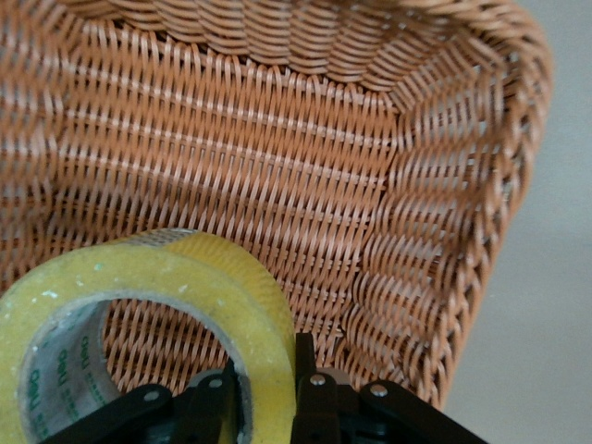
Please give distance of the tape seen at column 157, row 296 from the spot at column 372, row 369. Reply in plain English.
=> Straight-line distance, the tape seen at column 157, row 296 to the spot at column 372, row 369: 0.118 m.
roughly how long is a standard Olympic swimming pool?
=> An Olympic swimming pool is 50 metres long.
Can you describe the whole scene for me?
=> A black gripper at the bottom of the frame has a roll of yellow tape between its jaws, with green print visible inside the roll's core. Behind it is a brown woven basket that fills most of the view. A plain grey surface shows on the right.
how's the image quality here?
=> Slightly soft and grainy, evenly lit
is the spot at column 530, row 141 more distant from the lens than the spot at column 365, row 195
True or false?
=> False.
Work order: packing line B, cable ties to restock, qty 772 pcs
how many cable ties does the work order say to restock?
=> The work order says to restock 772 pcs of cable ties.
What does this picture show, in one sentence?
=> It shows a black gripper with a roll of yellow tape over a brown woven basket.
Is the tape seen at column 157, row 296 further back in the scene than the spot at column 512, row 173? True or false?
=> False.
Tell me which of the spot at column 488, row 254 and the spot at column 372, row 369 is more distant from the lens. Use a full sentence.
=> Of the spot at column 488, row 254 and the spot at column 372, row 369, the more distant from the viewpoint is the spot at column 372, row 369.
